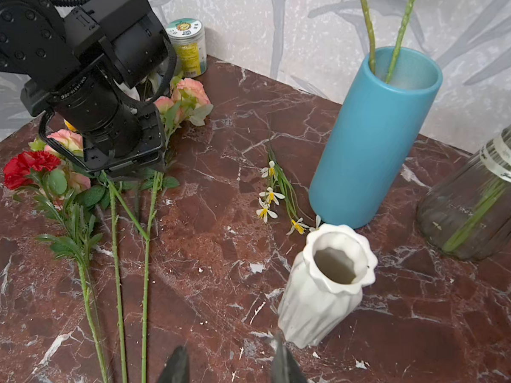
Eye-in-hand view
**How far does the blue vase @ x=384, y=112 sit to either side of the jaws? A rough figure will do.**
right 15 cm

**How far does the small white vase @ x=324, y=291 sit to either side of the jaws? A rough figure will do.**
right 7 cm

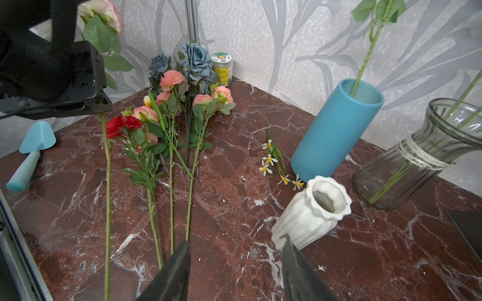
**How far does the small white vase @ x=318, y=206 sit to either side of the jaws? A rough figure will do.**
right 9 cm

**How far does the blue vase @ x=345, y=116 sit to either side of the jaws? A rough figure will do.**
right 18 cm

